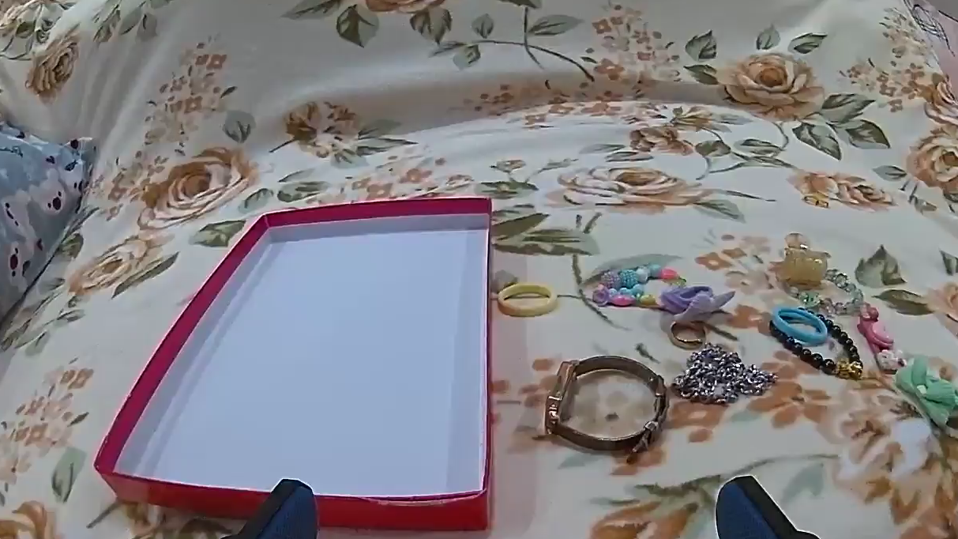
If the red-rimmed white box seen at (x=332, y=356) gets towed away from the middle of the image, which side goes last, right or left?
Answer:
Right.
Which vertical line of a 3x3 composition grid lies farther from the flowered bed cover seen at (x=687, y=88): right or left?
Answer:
Left.
